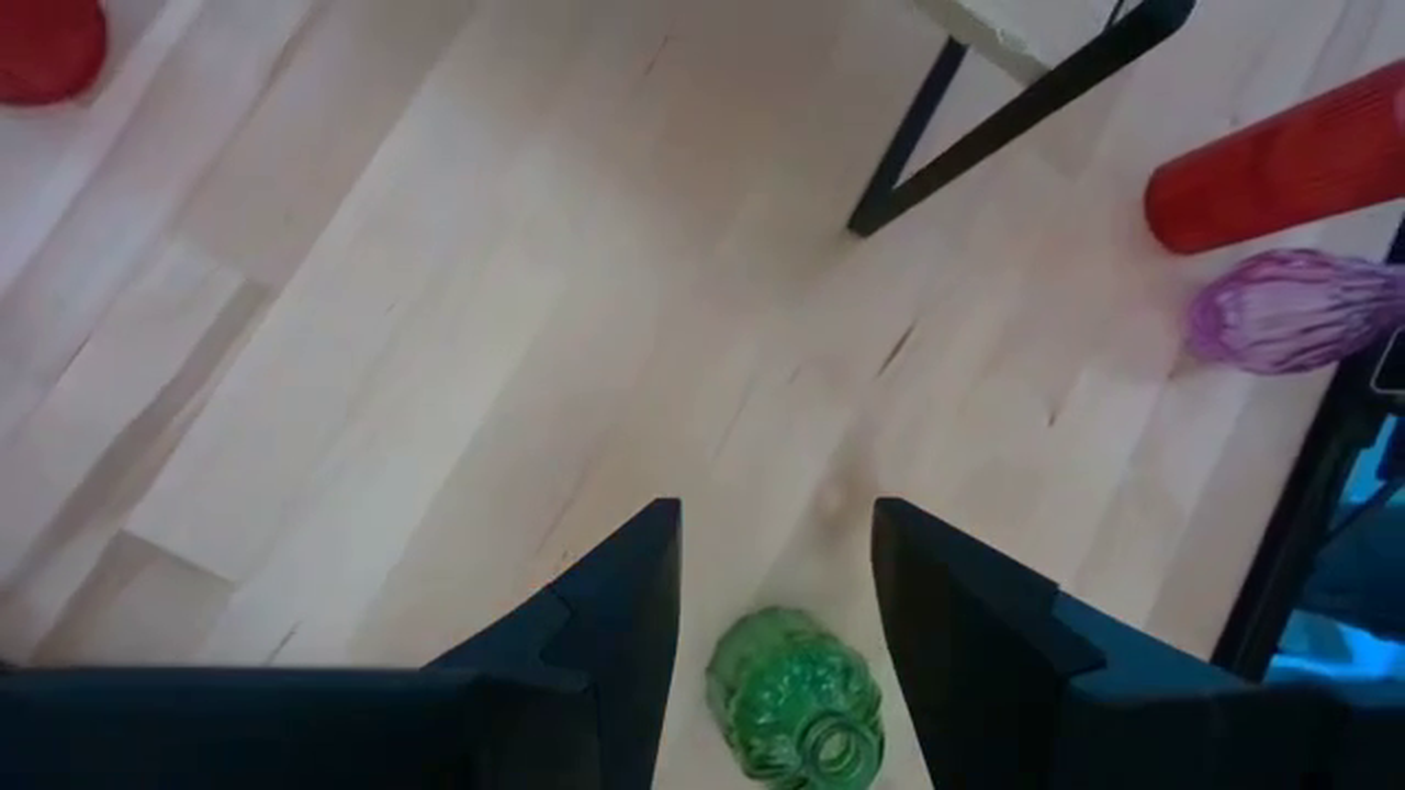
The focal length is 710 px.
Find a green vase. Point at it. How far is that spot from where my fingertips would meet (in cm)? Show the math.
Where the fingertips would meet: at (774, 526), depth ≈ 11.0 cm
Green vase: at (795, 701), depth ≈ 26.3 cm
Ahead = object depth − fingertip depth = 26.3 − 11.0 = 15.3 cm
Right of the fingertips ≈ 2.2 cm
Down from the fingertips ≈ 9.2 cm
Distance = √(ahead² + right² + down²) = √(15.3² + 2.2² + 9.2²) = 18.0 cm
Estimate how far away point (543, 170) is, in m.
0.305
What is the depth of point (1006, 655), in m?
0.067
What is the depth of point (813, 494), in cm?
32.6
